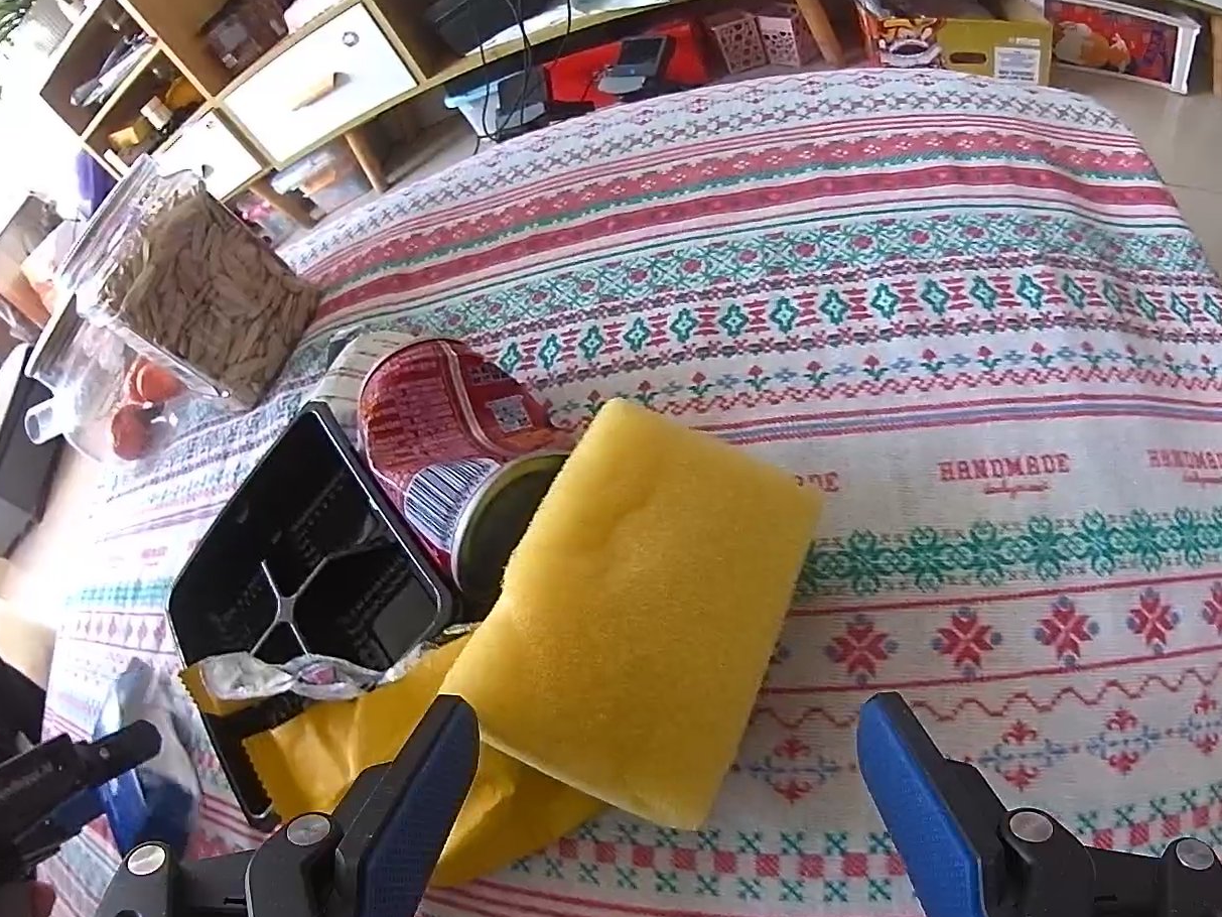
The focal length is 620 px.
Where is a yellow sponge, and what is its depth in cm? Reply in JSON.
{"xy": [618, 658], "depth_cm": 12.4}
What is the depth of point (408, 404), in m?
0.178
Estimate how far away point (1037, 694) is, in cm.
13.5
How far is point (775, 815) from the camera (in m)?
0.146
